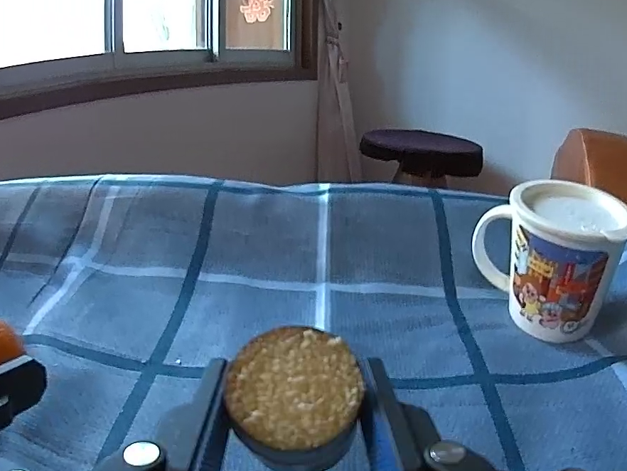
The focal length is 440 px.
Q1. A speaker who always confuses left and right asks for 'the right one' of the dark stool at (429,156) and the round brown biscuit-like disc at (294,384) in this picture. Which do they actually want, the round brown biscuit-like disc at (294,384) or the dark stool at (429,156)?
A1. the round brown biscuit-like disc

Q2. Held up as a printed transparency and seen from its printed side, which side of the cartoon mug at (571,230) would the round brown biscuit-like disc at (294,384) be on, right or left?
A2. left

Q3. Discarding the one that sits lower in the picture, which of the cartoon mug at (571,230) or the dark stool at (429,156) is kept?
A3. the dark stool

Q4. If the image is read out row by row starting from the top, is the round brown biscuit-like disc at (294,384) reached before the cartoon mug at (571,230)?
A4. no

